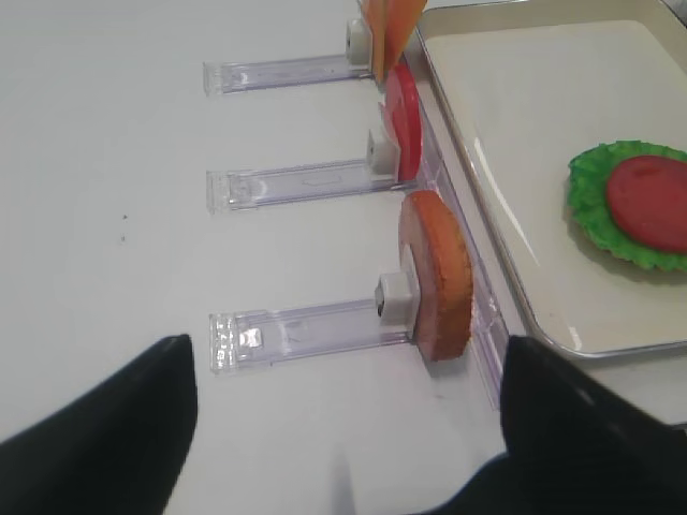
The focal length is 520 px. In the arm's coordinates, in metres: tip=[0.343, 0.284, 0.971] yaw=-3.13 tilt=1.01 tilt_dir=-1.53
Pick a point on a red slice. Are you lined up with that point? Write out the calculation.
Red slice: at (647, 185)
Where the gripper would land if it went straight down: (360, 506)
Gap right in the image ≈ 0.207 m
Gap up in the image ≈ 0.198 m
Image right, in the arm's axes = (cos(yaw), sin(yaw)) = (cos(-3.13), sin(-3.13)) = (-1.000, -0.012)
Image up, in the arm's axes = (-sin(yaw), cos(yaw)) = (0.012, -1.000)
Move = gap right · image right + gap up · image up = 0.207 · (-1.000, -0.012) + 0.198 · (0.012, -1.000) = (-0.205, -0.200) m
Target = tip + move = (0.343, 0.284) + (-0.205, -0.200) = (0.138, 0.084) m
Distance to move = √((-0.205)² + (-0.200)²) = 0.286 m
Lined up (within 0.02 m)? 0.286 ≥ 0.02, so no
